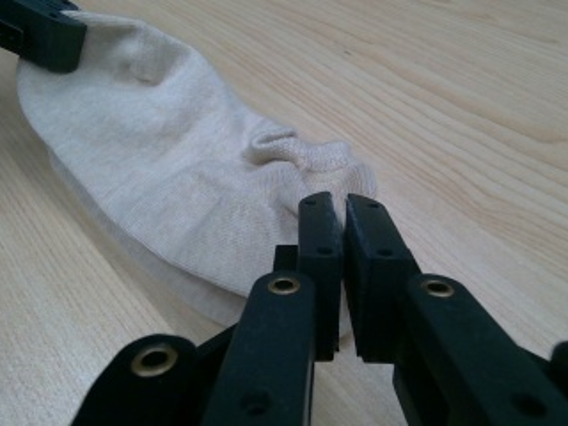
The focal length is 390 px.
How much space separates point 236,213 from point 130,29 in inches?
4.40

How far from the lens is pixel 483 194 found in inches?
6.71

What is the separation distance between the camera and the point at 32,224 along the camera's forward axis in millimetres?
169

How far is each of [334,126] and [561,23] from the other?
0.207 meters

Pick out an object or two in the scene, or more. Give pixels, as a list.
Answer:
- puckered cuff [343, 213]

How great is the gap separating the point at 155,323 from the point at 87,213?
2.52 inches

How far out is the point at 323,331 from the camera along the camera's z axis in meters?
0.078

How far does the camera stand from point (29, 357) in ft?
0.439

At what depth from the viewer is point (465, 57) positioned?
241mm

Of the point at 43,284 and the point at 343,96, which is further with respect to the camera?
the point at 343,96

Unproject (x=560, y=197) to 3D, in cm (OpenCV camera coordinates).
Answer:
(12.6, -0.7, 16.8)

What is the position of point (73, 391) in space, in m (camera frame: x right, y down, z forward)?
(-0.067, 0.057, 0.126)

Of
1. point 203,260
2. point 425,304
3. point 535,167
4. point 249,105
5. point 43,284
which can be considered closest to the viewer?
point 425,304

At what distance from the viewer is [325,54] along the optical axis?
246 mm

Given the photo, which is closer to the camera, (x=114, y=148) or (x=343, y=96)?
(x=114, y=148)

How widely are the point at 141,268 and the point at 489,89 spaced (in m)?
0.210

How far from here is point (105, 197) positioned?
146 mm

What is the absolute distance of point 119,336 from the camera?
0.137m
